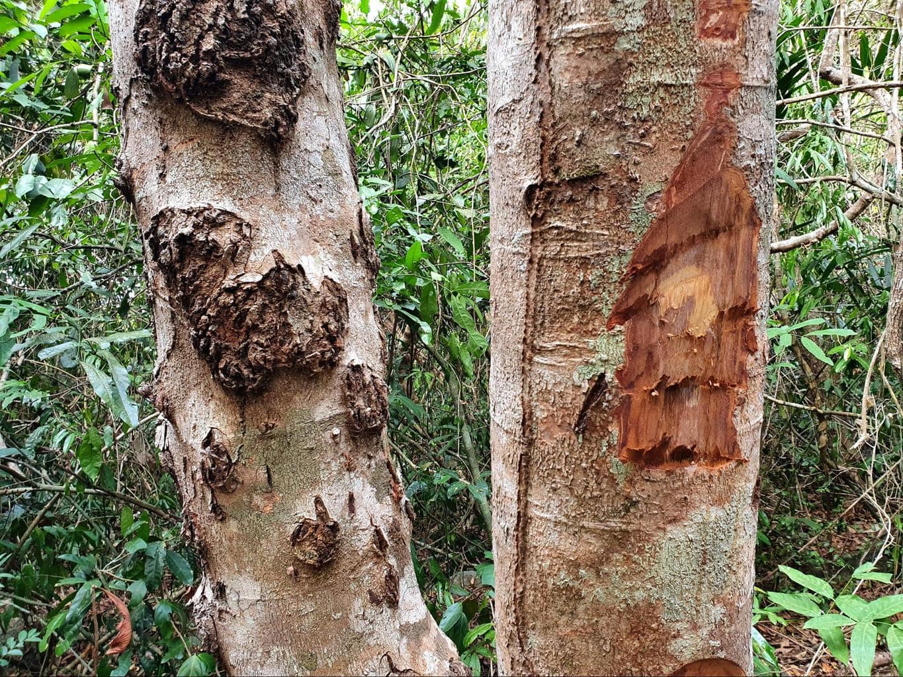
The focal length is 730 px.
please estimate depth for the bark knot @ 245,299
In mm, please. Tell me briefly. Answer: Depth: 661 mm.
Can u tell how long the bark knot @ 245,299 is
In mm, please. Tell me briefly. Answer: Estimated 208 mm.
